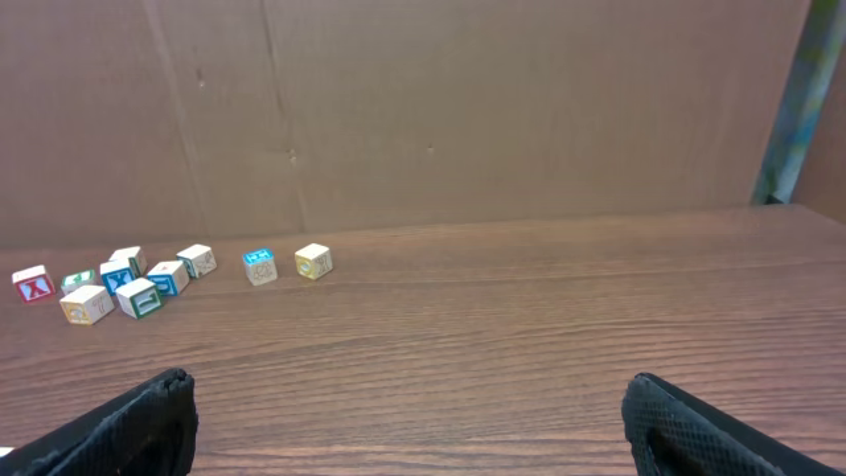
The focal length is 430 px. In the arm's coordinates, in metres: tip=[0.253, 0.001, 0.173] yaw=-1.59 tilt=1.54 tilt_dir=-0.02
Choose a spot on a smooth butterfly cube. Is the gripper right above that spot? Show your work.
Smooth butterfly cube: at (259, 263)
Where the gripper would land: below the image
Gap right in the image ≈ -0.198 m
Gap up in the image ≈ 0.365 m
Image right, in the arm's axes = (cos(yaw), sin(yaw)) = (cos(-1.59), sin(-1.59)) = (-0.019, -1.000)
Image up, in the arm's axes = (-sin(yaw), cos(yaw)) = (1.000, -0.019)
Move = gap right × image right + gap up × image up = -0.198 × (-0.019, -1.000) + 0.365 × (1.000, -0.019) = (0.369, 0.191) m
Target = tip + move = (0.253, 0.001) + (0.369, 0.191) = (0.622, 0.192) m
Length of the move = √(0.369² + 0.191²) = 0.416 m
Lined up (within 0.02 m)? 0.416 ≥ 0.02, so no
